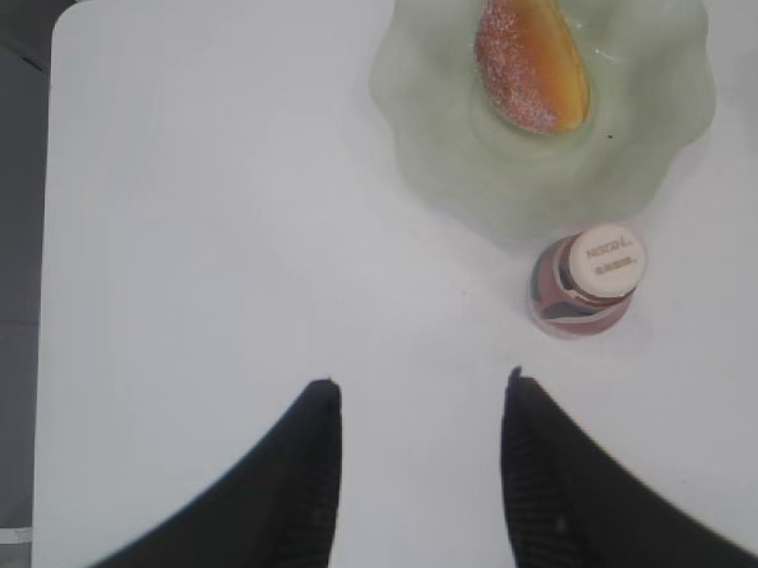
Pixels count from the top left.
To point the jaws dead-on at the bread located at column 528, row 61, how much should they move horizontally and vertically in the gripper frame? Right: 7.1 centimeters, up: 4.6 centimeters.
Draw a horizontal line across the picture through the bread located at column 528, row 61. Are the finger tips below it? Yes.
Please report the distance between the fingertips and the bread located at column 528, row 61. 32.8 centimeters.
